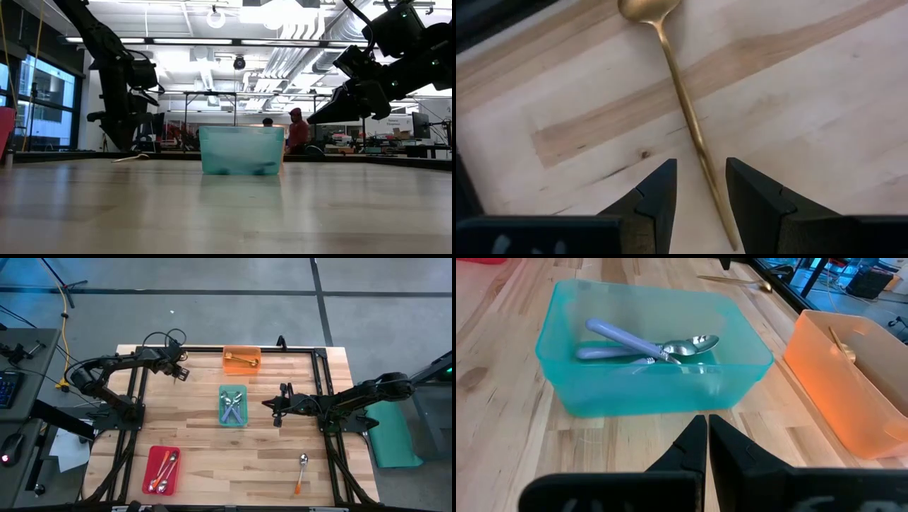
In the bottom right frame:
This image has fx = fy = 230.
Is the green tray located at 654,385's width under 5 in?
no
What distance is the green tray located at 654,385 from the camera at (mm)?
184
